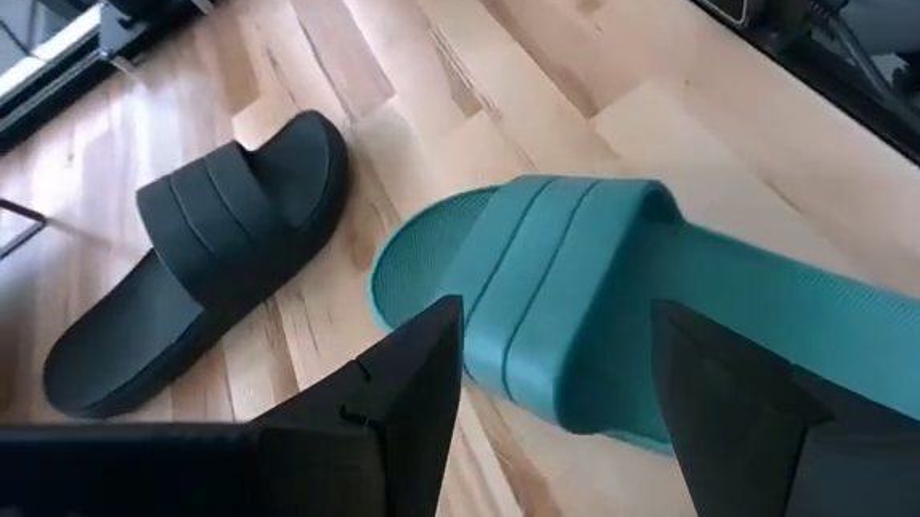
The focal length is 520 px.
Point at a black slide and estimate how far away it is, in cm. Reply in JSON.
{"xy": [241, 212], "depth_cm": 30.3}
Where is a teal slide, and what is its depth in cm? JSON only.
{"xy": [557, 251], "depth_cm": 20.9}
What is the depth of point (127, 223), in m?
0.43
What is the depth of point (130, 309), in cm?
33.4
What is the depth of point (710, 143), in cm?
27.0
